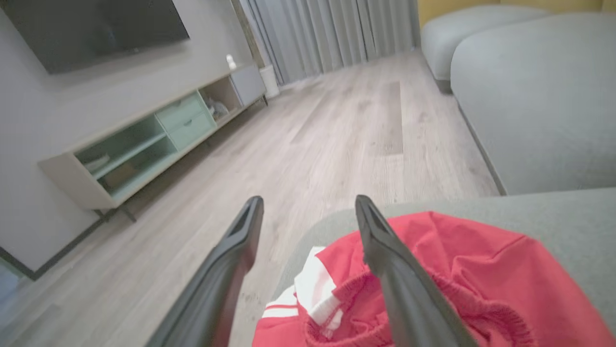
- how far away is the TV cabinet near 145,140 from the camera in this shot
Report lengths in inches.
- 64.5 inches
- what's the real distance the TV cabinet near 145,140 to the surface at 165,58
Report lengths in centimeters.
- 84.5 centimeters
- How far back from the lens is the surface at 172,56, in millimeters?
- 2047 millimeters
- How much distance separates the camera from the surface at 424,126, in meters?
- 1.233 meters
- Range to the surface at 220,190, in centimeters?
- 136.9 centimeters
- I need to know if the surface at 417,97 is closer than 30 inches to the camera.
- No
